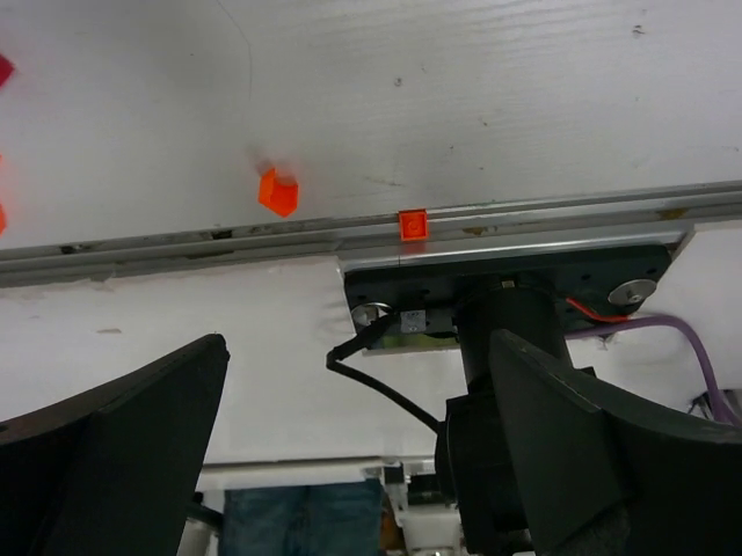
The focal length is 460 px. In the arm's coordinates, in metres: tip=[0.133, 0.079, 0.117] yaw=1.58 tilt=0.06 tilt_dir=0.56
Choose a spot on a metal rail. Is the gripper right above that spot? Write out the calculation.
Metal rail: at (490, 231)
Spot straight below the gripper: (354, 155)
Error right in the image ≈ 0.079 m
Error up in the image ≈ -0.074 m
Image right, in the arm's axes = (cos(yaw), sin(yaw)) = (cos(1.58), sin(1.58)) = (-0.009, 1.000)
Image up, in the arm's axes = (-sin(yaw), cos(yaw)) = (-1.000, -0.009)
Move = error right × image right + error up × image up = 0.079 × (-0.009, 1.000) + (-0.074) × (-1.000, -0.009) = (0.073, 0.080) m
New position = tip + move = (0.133, 0.079) + (0.073, 0.080) = (0.206, 0.159) m
Length of the move = √(0.073² + 0.080²) = 0.108 m
Lined up (within 0.02 m)? 0.108 ≥ 0.02, so no
